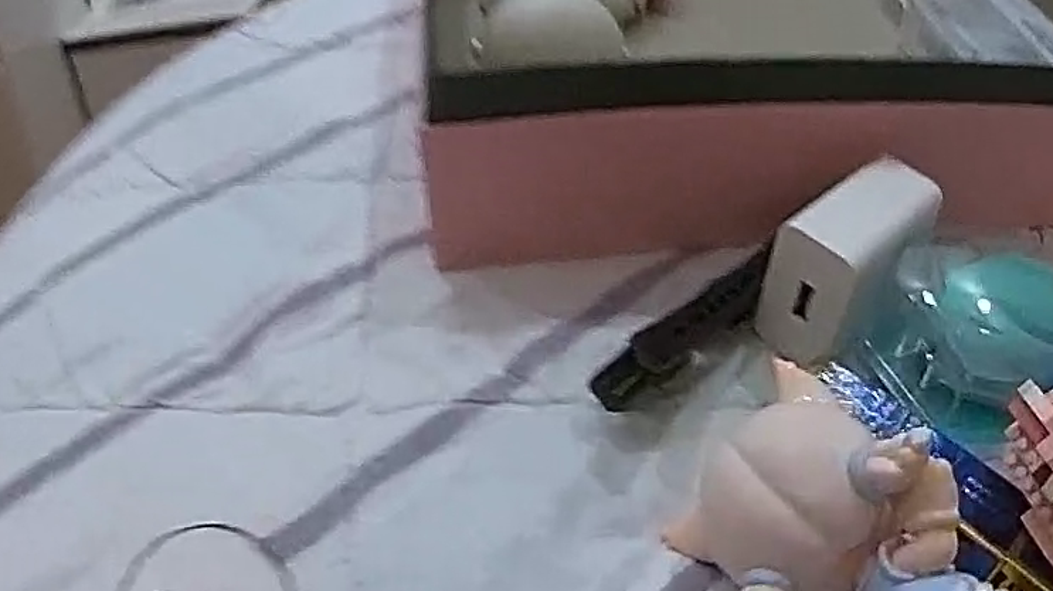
Is the 0.5 inches finger gap too small to fit the white charger block @ (841, 244)?
[1] Yes [2] No
=> 1
With the wrist camera held in place, toward which side should the white charger block @ (841, 244) be moved to centre it horizontally in the image?
[1] right [2] left
=> 2
